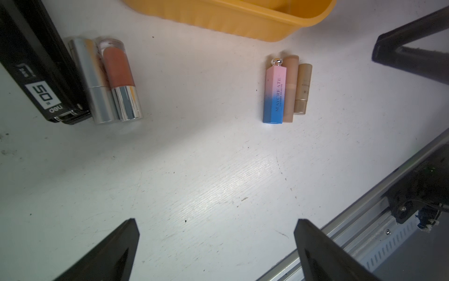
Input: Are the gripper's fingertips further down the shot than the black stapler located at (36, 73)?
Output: Yes.
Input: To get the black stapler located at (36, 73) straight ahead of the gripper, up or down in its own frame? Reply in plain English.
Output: To aim directly at the black stapler located at (36, 73), the end effector must shift, in its own frame, up.
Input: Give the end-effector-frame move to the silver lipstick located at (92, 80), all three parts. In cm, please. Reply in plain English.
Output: Looks like 12.4 cm to the left, 6.6 cm up and 9.6 cm forward.
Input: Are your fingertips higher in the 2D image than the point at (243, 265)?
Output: Yes.
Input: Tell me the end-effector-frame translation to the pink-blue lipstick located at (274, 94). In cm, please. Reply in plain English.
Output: 6.8 cm to the right, 4.4 cm up and 14.3 cm forward in the gripper frame.
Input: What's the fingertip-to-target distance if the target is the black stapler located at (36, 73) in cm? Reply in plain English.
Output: 17.7 cm.
